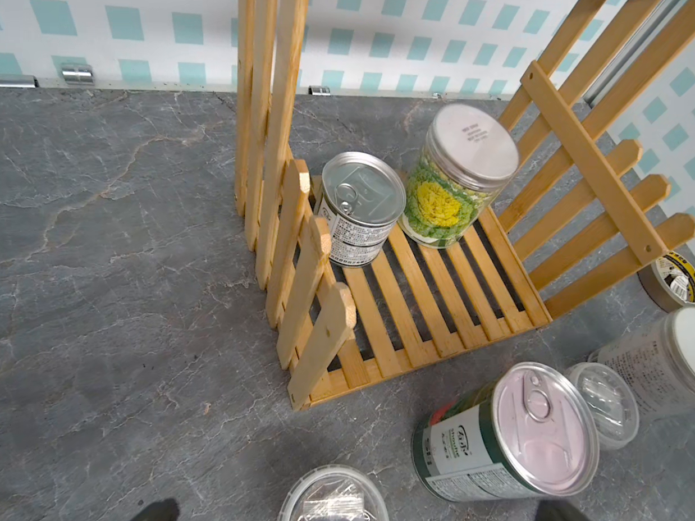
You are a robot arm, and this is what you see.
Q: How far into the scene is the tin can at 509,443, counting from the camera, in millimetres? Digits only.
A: 218
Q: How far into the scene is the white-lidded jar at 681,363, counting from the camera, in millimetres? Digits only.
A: 326
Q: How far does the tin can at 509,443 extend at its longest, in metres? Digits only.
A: 0.127
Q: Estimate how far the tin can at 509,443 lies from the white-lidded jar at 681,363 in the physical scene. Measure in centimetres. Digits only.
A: 22.4
